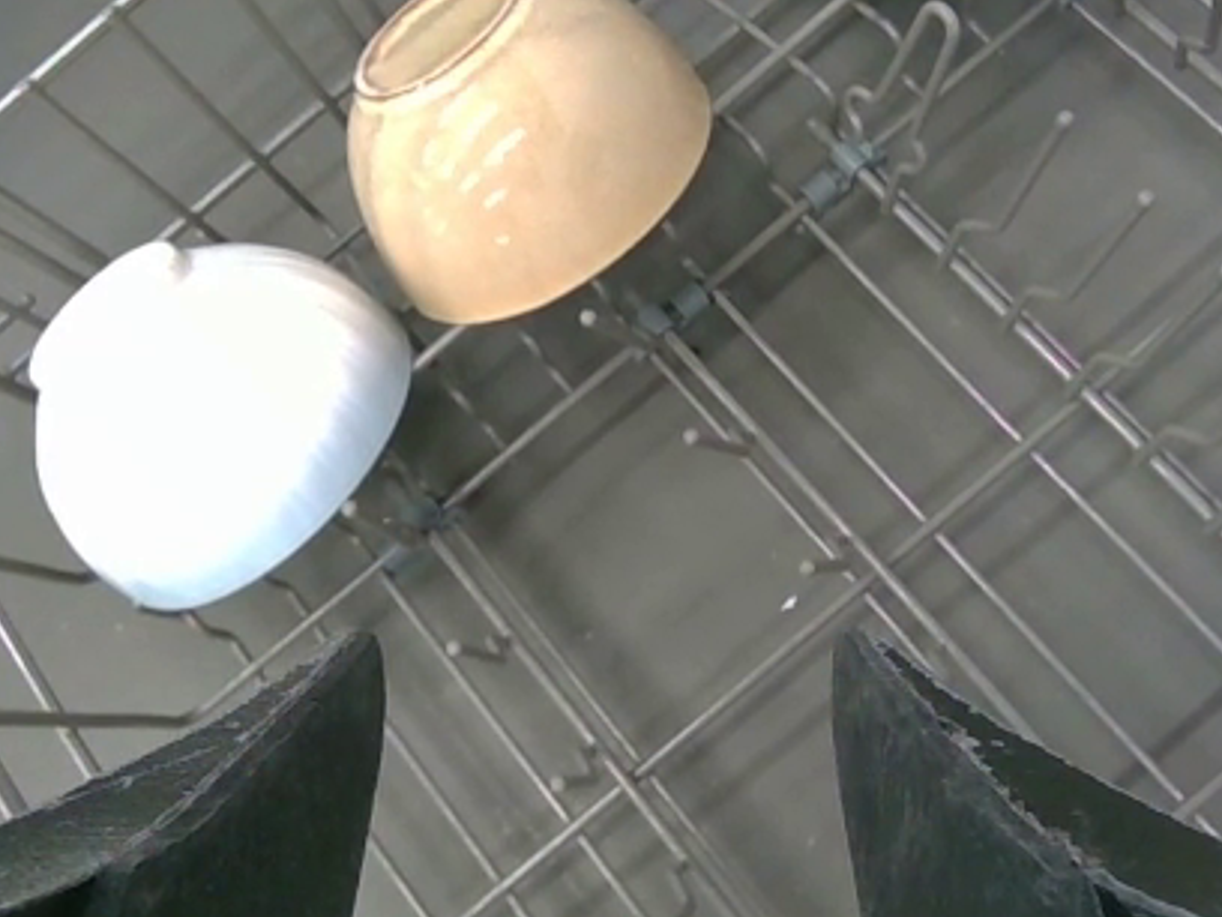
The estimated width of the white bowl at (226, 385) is 4.2 inches.
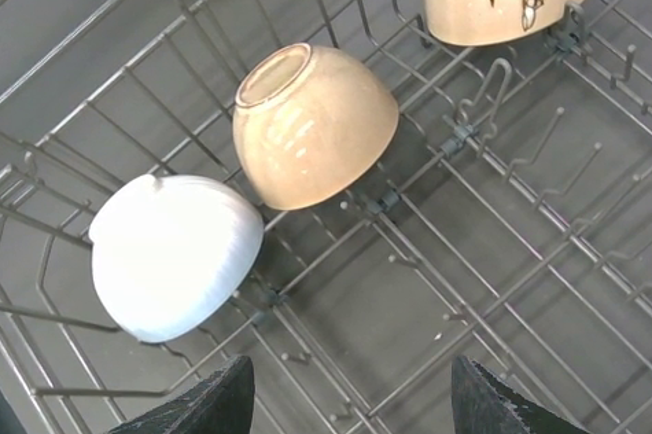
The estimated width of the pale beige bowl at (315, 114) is 4.0 inches.
